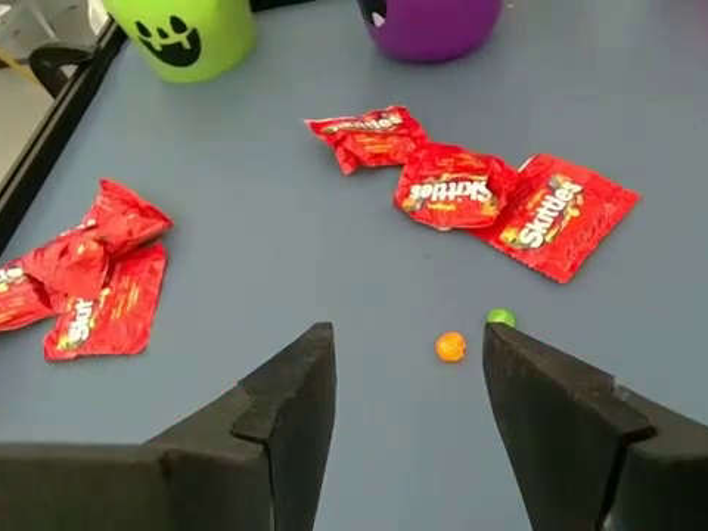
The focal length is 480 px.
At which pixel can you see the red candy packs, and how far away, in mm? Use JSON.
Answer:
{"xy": [511, 199], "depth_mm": 303}

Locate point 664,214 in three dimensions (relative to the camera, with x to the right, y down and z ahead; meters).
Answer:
(0.186, -0.030, 0.280)

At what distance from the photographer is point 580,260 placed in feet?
0.881

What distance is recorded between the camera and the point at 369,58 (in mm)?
438

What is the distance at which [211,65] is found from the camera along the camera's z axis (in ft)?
1.524

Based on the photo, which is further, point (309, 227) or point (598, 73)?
point (598, 73)

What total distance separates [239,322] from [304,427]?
0.232 m

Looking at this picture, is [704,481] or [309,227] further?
[309,227]

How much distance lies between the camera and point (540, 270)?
0.271 meters

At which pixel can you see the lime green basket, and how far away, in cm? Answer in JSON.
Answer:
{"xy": [182, 34], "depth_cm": 43.2}

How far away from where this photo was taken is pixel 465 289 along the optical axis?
0.278m

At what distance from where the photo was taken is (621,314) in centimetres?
25.0

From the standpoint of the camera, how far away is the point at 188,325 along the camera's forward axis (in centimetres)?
30.6

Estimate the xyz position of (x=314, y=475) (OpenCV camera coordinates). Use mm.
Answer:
(-7, 37, 85)

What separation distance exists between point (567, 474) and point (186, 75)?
1.618 ft

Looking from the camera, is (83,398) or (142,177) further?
(142,177)

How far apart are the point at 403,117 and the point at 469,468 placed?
25.6 centimetres

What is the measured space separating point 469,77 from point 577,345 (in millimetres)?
246

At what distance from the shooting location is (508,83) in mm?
377
